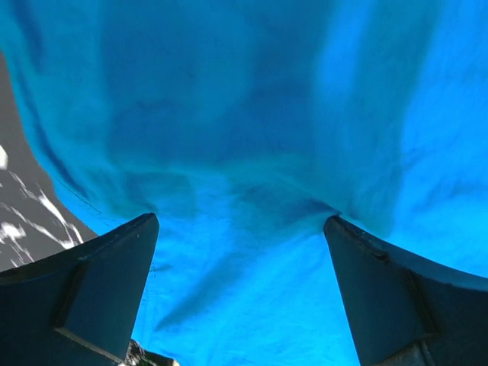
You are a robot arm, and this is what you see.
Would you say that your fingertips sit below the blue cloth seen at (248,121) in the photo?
Yes.
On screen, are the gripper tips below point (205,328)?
No.
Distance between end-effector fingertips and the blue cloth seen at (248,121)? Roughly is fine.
Looks like 6 cm.
